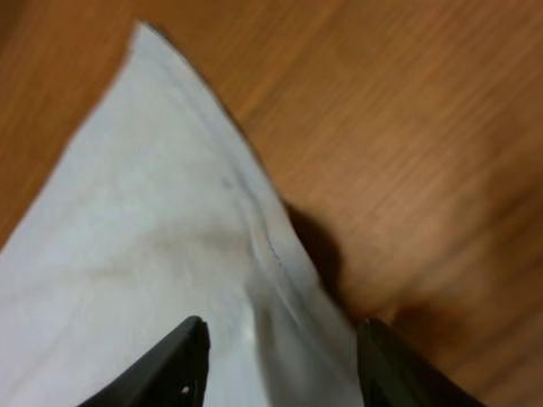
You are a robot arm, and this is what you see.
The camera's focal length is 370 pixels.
**Question:** how much further does the gripper need to advance to be level with the fabric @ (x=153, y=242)
[centimetres]
**Answer:** 7.2

**Question:** Which way, and how far, should the hand shift sideways to be centered on the fabric (centimetres)? Use signs: + is right.
**Answer:** -5.9

